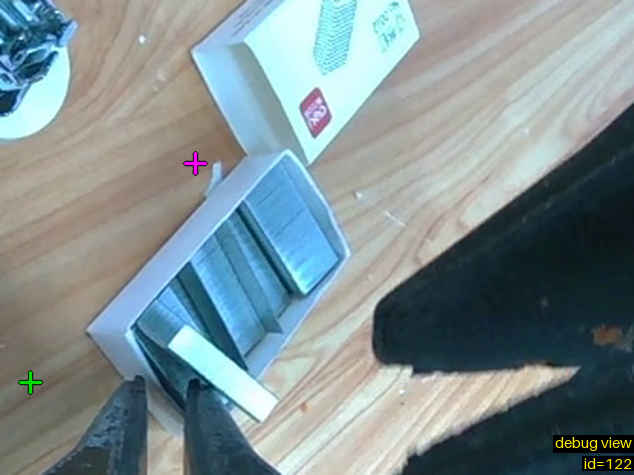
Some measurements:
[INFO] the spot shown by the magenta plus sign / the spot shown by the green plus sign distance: 58 millimeters
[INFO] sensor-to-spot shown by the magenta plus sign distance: 171 millimeters
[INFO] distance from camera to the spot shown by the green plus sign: 137 millimeters
